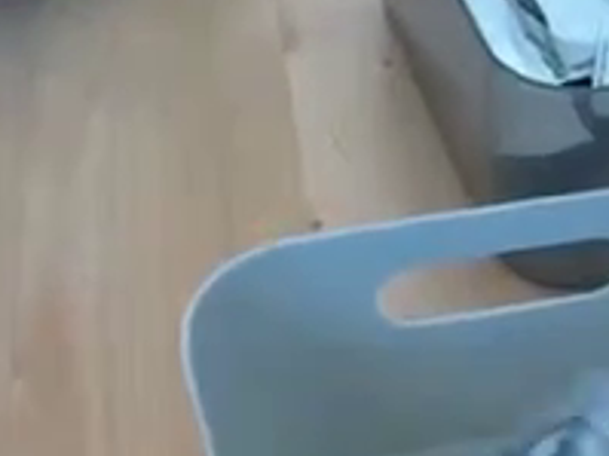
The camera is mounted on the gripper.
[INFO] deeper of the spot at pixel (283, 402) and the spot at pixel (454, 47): The spot at pixel (454, 47)
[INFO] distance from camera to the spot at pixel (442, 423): 25 centimeters
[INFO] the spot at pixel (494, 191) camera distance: 28 centimeters
